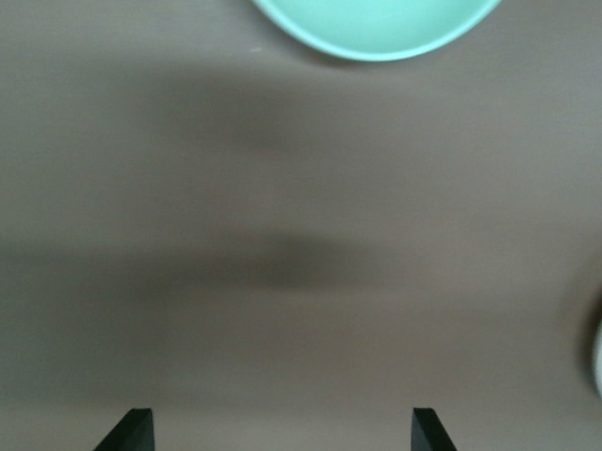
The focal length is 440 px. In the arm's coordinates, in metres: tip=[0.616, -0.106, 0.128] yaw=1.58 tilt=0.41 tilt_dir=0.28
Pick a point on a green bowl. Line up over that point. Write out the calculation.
Green bowl: at (373, 19)
Going straight down, the gripper lands at: (269, 248)
Error right in the picture: about 0.061 m
Error up in the picture: about 0.133 m
Picture right, in the arm's axes = (cos(yaw), sin(yaw)) = (cos(1.58), sin(1.58)) = (-0.009, 1.000)
Picture up, in the arm's axes = (-sin(yaw), cos(yaw)) = (-1.000, -0.009)
Move = error right * picture right + error up * picture up = 0.061 * (-0.009, 1.000) + 0.133 * (-1.000, -0.009) = (-0.134, 0.060) m
Target = tip + move = (0.616, -0.106) + (-0.134, 0.060) = (0.482, -0.046) m
Length of the move = sqrt((-0.134)^2 + 0.060^2) = 0.147 m
Lined up to begin with (within 0.02 m)? 0.147 >= 0.02, so no
